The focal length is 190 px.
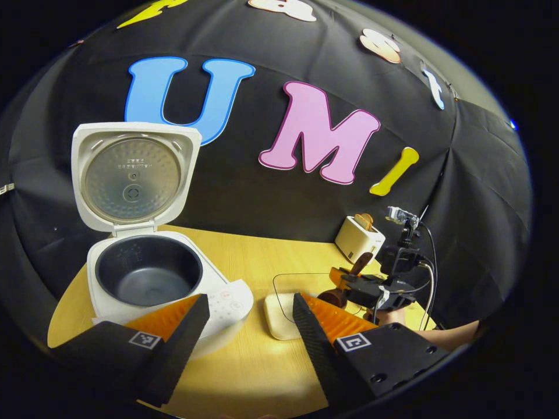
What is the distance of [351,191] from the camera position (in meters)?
0.68

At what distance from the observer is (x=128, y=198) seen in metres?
0.27

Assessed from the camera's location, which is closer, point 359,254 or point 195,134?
point 195,134

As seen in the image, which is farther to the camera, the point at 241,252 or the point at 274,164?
the point at 241,252

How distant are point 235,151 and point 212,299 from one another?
420mm

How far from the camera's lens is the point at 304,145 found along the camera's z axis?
0.52m

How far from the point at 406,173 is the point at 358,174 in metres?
0.30

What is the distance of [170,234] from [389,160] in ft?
2.58

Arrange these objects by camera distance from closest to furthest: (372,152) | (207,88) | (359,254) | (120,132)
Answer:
(120,132)
(207,88)
(372,152)
(359,254)

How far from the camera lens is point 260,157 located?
508 millimetres

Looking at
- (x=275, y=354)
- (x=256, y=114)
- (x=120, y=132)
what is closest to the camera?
(x=120, y=132)

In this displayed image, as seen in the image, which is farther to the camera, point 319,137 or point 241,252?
point 241,252

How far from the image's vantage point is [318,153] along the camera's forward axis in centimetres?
54.2

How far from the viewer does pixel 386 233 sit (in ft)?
3.00

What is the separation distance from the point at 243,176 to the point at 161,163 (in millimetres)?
272

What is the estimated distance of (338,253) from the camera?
81.6 centimetres

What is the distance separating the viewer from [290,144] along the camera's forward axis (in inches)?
19.84

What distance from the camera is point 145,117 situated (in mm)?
331

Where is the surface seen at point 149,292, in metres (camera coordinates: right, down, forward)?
(-0.264, 0.197, 0.282)

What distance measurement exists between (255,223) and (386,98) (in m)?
0.72

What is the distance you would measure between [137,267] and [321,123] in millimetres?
642

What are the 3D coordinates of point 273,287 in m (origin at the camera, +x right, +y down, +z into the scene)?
(-0.012, 0.259, 0.503)

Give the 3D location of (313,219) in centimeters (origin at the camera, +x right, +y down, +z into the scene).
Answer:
(13.6, 4.2, 73.0)
